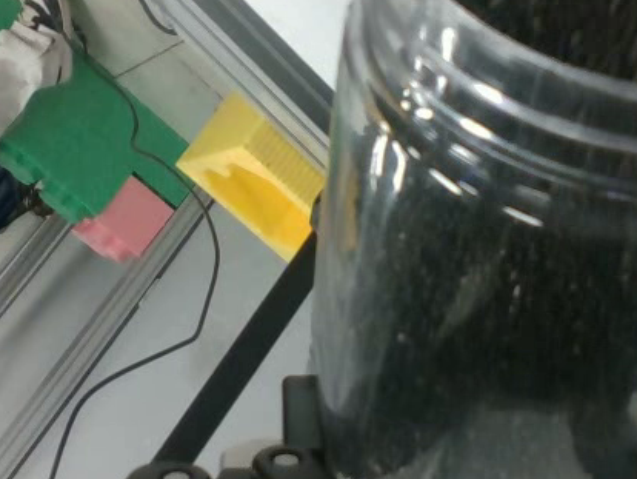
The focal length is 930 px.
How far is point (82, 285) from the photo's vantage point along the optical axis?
2.26 meters

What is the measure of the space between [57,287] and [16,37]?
0.79 m

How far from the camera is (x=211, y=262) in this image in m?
1.89

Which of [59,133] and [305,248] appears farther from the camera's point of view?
[59,133]

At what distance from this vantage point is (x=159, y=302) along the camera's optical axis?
1924 millimetres

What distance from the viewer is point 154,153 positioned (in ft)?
6.57

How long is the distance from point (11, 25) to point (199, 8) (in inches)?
55.87

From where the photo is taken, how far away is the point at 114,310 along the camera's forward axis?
1.96m

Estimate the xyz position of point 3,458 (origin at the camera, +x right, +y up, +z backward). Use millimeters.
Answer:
(-634, -441, -1863)

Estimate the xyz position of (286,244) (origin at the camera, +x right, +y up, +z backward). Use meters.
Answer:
(-0.028, -0.004, -0.834)

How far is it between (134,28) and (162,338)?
23.41 inches

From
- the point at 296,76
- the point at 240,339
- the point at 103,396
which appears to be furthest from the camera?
the point at 103,396

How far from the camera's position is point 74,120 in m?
1.91

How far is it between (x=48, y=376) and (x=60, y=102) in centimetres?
56.5

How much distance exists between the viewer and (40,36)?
177.4cm

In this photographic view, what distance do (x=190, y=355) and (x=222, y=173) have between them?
3.182ft

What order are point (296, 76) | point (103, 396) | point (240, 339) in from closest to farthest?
point (240, 339) < point (296, 76) < point (103, 396)

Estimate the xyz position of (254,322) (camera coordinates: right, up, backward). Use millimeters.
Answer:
(-39, -51, -564)

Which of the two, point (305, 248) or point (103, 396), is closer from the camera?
point (305, 248)

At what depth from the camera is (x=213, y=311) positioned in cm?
173.9

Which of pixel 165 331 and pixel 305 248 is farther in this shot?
pixel 165 331

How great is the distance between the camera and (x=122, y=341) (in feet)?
6.32

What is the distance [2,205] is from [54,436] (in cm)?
76.6
